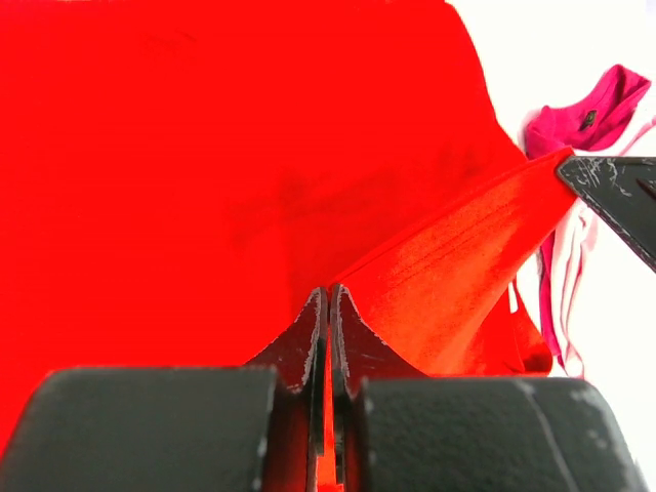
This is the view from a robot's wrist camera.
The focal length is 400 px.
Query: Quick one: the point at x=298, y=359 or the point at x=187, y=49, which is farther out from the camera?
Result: the point at x=187, y=49
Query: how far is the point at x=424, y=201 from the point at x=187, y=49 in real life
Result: 17.0 centimetres
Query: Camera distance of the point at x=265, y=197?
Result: 21.4 centimetres
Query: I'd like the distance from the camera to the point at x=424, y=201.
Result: 27.6 centimetres
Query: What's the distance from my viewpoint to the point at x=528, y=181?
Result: 20.5 centimetres
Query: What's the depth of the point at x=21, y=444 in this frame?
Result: 3.1 centimetres
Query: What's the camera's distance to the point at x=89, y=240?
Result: 17.2 centimetres
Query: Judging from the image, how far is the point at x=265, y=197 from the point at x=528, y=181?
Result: 13.6 centimetres
